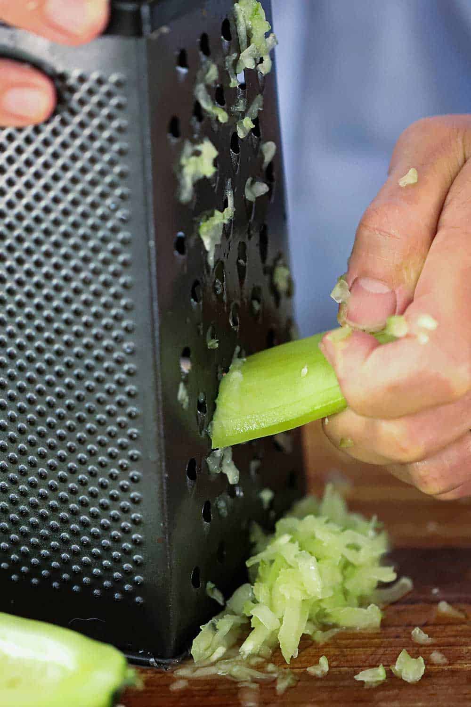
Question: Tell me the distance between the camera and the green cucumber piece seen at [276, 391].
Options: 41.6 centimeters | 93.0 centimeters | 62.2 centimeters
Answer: 41.6 centimeters

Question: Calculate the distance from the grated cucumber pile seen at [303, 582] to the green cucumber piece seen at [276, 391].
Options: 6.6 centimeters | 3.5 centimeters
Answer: 6.6 centimeters

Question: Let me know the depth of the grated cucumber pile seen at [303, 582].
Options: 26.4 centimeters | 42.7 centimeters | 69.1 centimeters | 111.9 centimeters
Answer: 42.7 centimeters

